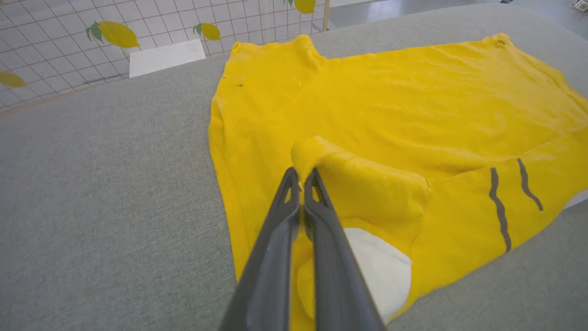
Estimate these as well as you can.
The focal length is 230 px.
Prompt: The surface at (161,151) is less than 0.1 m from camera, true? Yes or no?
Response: No

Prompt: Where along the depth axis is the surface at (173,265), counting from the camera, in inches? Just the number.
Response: 6

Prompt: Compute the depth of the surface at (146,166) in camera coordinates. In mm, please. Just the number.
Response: 207

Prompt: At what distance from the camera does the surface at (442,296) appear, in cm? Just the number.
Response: 16

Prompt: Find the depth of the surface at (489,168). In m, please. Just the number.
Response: 0.19

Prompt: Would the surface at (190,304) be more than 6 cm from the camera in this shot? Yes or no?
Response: Yes

